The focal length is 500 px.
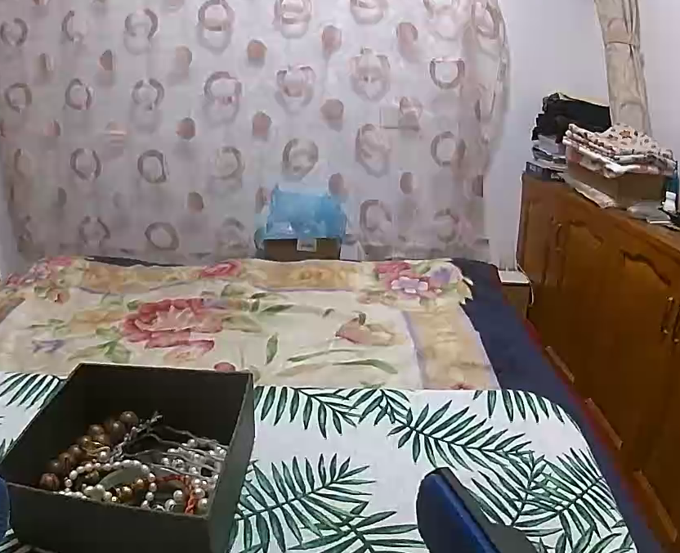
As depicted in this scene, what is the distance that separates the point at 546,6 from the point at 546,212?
0.937 m

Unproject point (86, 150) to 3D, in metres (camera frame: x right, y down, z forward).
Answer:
(-1.095, -0.596, 1.997)

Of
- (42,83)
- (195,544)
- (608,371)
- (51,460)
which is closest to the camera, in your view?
(195,544)

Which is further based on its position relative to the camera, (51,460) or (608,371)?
(608,371)

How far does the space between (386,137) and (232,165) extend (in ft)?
2.187

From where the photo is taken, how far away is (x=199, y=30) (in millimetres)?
1890

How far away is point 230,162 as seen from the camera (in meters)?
2.089

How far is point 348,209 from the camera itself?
2.181m

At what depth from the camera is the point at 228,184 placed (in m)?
2.117

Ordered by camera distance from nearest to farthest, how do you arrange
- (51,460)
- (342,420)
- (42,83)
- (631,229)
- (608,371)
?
(51,460) < (342,420) < (631,229) < (608,371) < (42,83)

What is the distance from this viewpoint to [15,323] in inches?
41.11

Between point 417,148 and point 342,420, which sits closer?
point 342,420

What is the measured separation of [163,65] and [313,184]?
82.2 cm

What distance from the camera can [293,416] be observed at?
1.219ft

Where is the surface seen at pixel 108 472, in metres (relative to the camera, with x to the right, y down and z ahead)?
(-0.138, 0.120, 0.267)

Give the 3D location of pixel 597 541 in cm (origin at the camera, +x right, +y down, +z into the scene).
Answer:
(17.3, 15.3, 25.6)

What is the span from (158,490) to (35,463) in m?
0.080

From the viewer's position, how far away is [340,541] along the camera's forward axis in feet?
0.854

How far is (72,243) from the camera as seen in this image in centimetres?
213.2

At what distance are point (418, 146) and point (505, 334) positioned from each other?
114.2cm

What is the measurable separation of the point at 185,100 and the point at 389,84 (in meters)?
0.855

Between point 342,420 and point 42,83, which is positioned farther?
point 42,83

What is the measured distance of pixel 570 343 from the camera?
1.758 m
